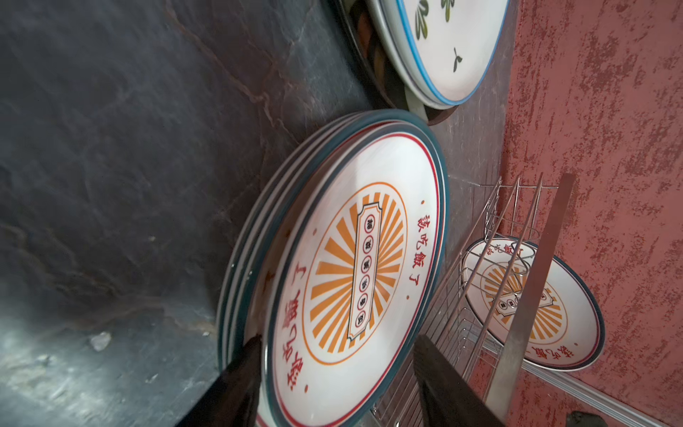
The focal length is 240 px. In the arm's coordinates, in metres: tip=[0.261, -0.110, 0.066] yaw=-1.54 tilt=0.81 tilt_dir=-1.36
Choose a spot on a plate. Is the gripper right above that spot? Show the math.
Plate: pixel (565, 346)
Spot straight below the gripper: (294, 315)
Error right in the picture ≈ 0.320 m
Error up in the picture ≈ -0.171 m
Picture right, in the arm's axes = (cos(yaw), sin(yaw)) = (cos(-1.54), sin(-1.54)) = (0.031, -1.000)
Picture up, in the arm's axes = (-sin(yaw), cos(yaw)) = (1.000, 0.031)
Move = error right × picture right + error up × picture up = 0.320 × (0.031, -1.000) + (-0.171) × (1.000, 0.031) = (-0.161, -0.325) m
New position = tip + move = (0.261, -0.110) + (-0.161, -0.325) = (0.100, -0.435) m
Length of the move = √((-0.161)² + (-0.325)²) = 0.363 m
Lined up (within 0.02 m)? 0.363 ≥ 0.02, so no
